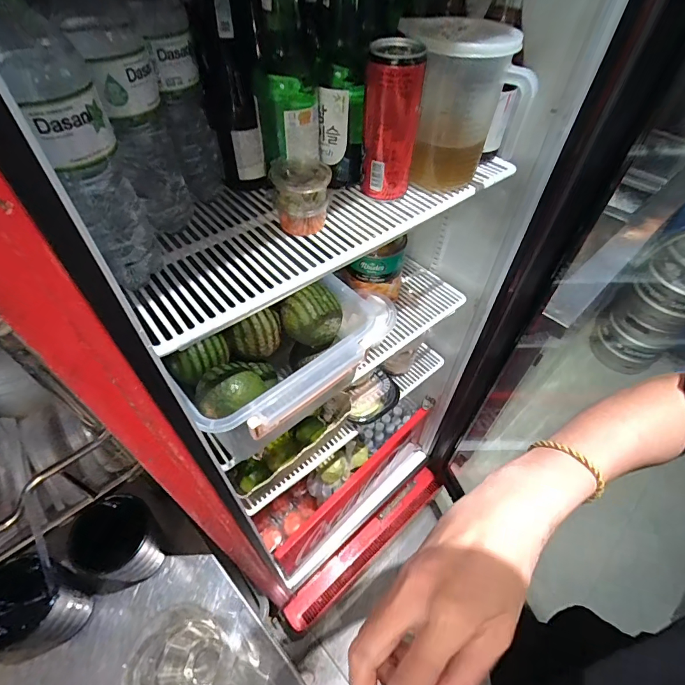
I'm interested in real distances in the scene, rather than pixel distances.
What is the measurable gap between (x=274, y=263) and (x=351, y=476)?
2.242 ft

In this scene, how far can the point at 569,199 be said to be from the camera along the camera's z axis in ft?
1.928

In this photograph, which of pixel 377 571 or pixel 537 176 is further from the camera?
pixel 377 571

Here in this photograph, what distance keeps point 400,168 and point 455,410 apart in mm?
842

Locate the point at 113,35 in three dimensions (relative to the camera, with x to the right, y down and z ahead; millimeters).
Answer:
(-173, -231, 297)

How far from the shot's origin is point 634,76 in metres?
0.430

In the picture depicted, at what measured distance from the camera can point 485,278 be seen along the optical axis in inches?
29.01

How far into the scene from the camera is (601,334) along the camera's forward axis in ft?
5.307

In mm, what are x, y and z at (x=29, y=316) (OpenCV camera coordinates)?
(-135, -11, 170)

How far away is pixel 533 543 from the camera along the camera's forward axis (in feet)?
0.772

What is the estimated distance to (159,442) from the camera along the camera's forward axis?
28.0 cm

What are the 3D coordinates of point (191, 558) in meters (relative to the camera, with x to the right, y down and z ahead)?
(-0.195, 0.279, 0.509)

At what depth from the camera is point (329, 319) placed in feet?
1.663

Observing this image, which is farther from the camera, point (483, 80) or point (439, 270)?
point (439, 270)

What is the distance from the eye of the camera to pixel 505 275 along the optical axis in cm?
71.3

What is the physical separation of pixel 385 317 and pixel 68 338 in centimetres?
50.3

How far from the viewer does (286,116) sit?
1.255ft

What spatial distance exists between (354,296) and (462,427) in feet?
2.667

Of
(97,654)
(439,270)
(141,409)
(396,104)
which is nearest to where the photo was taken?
(141,409)

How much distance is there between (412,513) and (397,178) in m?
1.128

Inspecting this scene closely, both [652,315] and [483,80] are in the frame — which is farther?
[652,315]

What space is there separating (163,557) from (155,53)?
55.7 centimetres

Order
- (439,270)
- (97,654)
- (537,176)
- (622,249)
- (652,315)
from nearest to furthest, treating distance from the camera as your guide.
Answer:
(97,654)
(537,176)
(439,270)
(622,249)
(652,315)
